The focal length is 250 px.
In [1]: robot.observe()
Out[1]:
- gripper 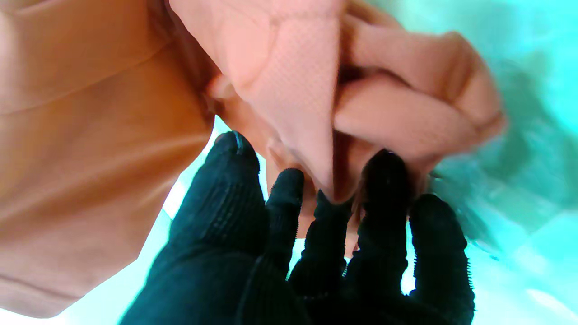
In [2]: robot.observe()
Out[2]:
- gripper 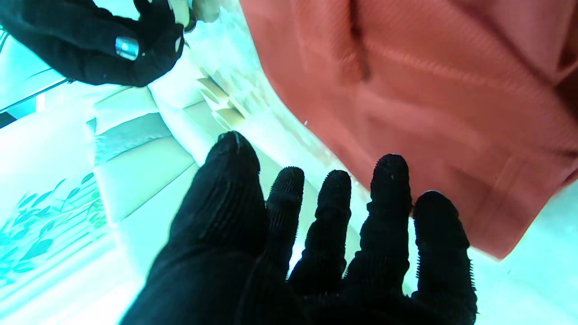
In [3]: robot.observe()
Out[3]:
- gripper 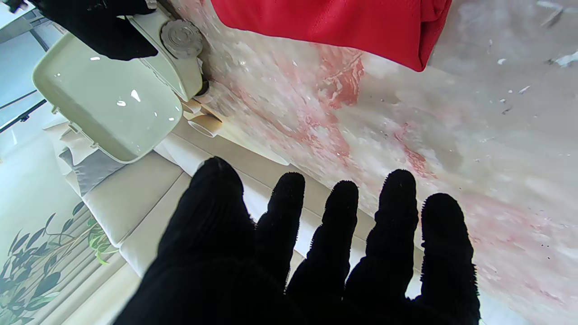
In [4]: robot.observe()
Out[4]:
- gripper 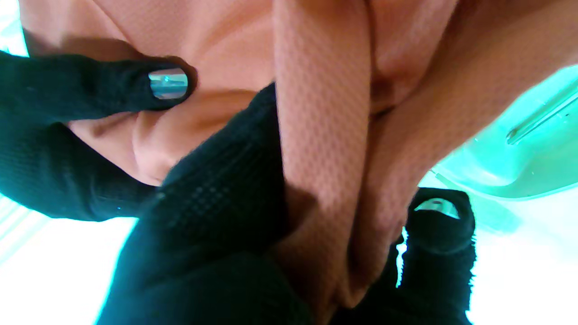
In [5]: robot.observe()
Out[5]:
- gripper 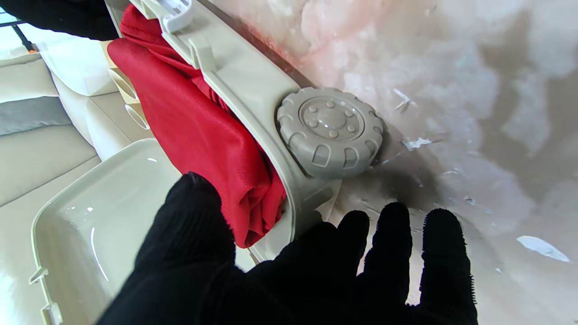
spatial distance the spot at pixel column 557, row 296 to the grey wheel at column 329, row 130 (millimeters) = 132
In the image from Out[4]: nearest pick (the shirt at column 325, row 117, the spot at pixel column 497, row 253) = shirt at column 325, row 117
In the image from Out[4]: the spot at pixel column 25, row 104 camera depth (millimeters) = 98
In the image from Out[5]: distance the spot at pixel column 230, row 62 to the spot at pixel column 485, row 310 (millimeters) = 210
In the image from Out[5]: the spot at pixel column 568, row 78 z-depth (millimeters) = 78
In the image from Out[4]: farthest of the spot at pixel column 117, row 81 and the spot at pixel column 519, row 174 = spot at pixel column 519, row 174
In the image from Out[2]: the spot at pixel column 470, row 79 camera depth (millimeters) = 100
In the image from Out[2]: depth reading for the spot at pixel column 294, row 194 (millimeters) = 137
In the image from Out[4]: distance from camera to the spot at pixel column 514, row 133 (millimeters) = 180
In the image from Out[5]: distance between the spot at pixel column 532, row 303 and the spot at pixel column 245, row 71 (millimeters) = 192
